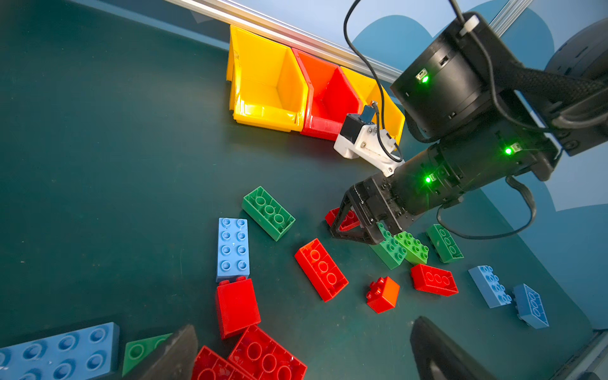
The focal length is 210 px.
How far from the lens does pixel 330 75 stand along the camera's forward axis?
1.565ft

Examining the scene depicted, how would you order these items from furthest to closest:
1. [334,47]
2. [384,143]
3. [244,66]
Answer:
[334,47] → [244,66] → [384,143]

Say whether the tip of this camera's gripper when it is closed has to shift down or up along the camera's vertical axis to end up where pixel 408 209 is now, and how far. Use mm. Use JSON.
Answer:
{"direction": "up", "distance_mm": 48}

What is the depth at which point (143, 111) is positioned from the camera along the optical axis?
29.4cm

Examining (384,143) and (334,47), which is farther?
(334,47)

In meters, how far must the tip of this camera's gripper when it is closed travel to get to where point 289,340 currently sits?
0.146

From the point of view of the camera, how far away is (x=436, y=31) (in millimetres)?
613

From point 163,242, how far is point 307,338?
17.7 cm

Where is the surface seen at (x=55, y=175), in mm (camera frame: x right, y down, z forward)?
(-243, -30, 212)

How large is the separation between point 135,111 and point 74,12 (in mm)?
230

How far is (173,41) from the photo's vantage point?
40.8 cm

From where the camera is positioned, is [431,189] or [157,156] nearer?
[431,189]

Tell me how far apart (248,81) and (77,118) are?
276 millimetres

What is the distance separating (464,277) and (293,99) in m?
0.427

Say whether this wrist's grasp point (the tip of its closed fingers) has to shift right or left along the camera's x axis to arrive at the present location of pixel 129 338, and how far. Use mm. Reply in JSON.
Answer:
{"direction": "left", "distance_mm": 137}

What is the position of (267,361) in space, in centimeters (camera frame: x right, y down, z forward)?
(-2.7, 12.5, 18.4)

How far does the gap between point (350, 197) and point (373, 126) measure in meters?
0.083

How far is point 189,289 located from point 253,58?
40.2cm

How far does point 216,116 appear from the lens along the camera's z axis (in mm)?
345

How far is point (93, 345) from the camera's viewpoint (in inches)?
5.84

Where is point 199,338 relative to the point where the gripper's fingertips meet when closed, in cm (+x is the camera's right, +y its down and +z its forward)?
(-8.9, 5.9, 9.6)

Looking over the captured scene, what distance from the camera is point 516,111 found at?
0.151m

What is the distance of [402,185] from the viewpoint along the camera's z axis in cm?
22.5

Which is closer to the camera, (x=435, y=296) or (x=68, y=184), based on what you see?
(x=68, y=184)

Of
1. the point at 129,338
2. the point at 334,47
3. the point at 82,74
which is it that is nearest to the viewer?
the point at 129,338

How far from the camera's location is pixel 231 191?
0.281 m

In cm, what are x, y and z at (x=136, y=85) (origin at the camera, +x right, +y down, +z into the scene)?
(-24.0, -17.0, 31.4)
